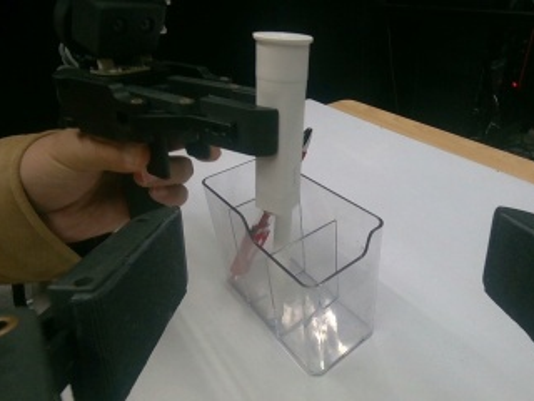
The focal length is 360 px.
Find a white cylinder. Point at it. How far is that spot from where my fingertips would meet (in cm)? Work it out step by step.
Where the fingertips would meet: pixel (325, 221), depth ≈ 11.2 cm
White cylinder: pixel (281, 45), depth ≈ 15.7 cm
Ahead = object depth - fingertip depth = 15.7 - 11.2 = 4.5 cm
Right of the fingertips ≈ -1.6 cm
Down from the fingertips ≈ -7.4 cm
Total distance = sqrt(ahead^2 + right^2 + down^2) = sqrt(4.5^2 + (-1.6)^2 + (-7.4)^2) = 8.8 cm
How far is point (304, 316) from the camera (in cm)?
21.0
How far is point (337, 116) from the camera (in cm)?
65.9
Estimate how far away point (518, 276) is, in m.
0.073
